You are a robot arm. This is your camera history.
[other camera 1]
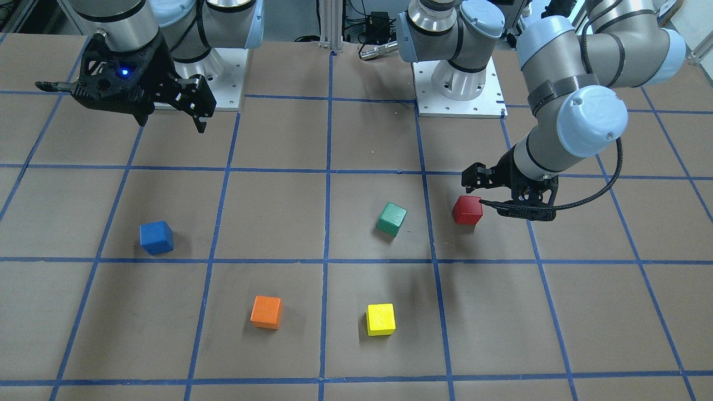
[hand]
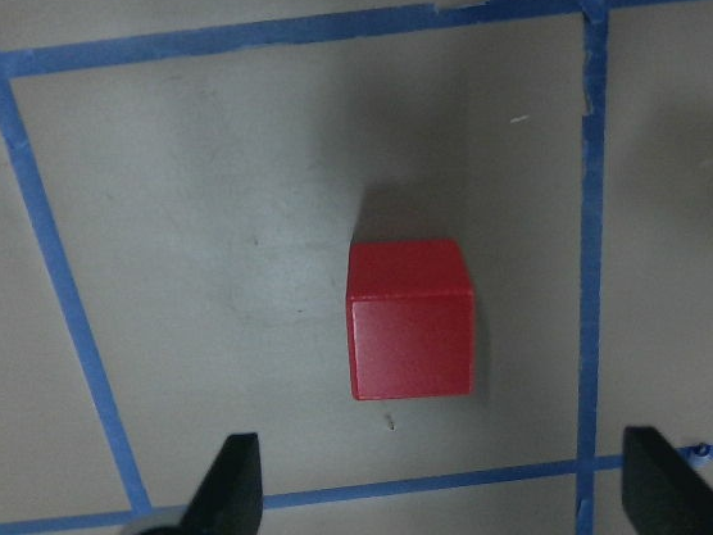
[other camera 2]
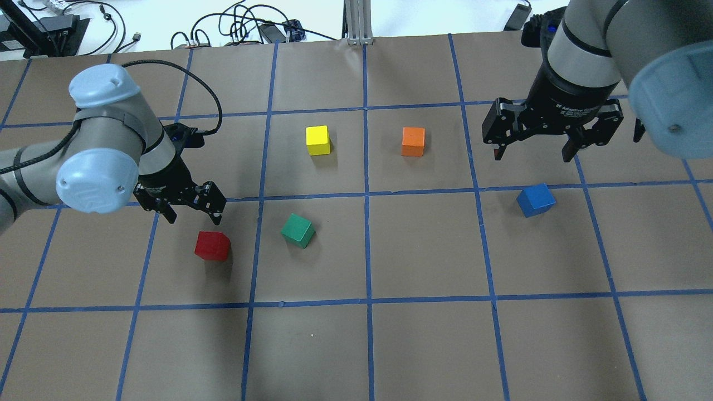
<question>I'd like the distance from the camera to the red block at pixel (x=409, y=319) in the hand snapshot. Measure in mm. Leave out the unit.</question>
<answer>221</answer>
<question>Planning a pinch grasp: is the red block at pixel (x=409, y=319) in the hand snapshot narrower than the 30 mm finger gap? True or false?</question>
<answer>false</answer>
